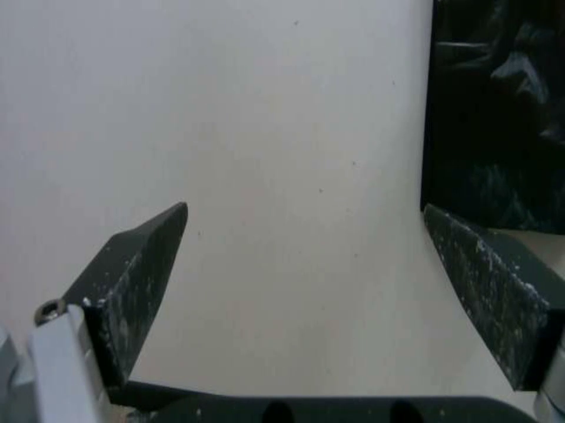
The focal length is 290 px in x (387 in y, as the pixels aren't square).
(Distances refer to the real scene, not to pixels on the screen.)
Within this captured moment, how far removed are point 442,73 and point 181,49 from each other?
1.678 ft

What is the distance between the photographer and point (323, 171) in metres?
0.597

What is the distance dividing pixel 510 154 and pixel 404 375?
40.1 centimetres

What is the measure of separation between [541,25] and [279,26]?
43.0 centimetres

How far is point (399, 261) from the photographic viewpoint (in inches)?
23.69

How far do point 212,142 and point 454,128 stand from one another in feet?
1.553

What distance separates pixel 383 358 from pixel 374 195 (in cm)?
28.3

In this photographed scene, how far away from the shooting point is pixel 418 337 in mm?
622

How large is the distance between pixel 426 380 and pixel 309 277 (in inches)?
12.24

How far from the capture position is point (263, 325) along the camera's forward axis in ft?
2.259

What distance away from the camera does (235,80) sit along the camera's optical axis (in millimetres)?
602

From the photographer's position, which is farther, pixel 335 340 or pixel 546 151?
pixel 335 340

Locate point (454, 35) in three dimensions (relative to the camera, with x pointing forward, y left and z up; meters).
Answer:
(0.466, -0.283, 0.220)

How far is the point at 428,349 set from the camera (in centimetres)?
62.3

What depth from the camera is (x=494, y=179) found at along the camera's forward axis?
0.493 meters

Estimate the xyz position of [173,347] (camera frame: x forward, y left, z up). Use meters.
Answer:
(0.734, 0.278, -0.258)

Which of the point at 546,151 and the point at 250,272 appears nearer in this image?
the point at 546,151

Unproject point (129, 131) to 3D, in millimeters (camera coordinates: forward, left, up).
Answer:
(668, 358, 144)

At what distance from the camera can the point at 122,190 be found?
69.7cm

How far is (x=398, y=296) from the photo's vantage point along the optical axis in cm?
61.6
